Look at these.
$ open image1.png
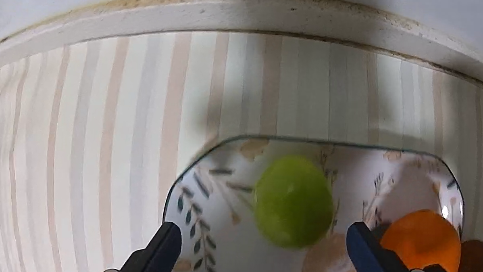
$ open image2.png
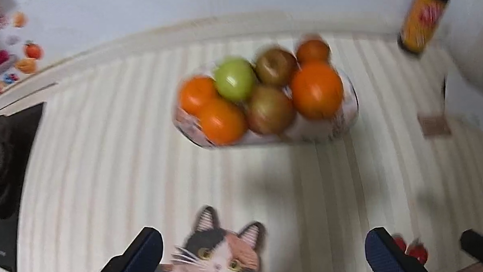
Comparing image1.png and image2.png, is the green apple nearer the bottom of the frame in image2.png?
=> no
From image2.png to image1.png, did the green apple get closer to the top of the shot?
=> no
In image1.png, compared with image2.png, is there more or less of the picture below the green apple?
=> less
